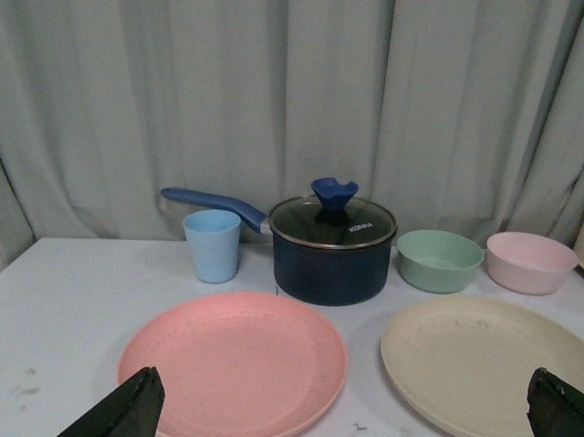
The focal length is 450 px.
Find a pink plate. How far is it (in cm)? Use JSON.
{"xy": [251, 365], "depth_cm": 48.1}
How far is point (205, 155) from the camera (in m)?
0.620
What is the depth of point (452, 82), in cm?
55.8
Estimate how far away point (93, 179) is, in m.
0.655
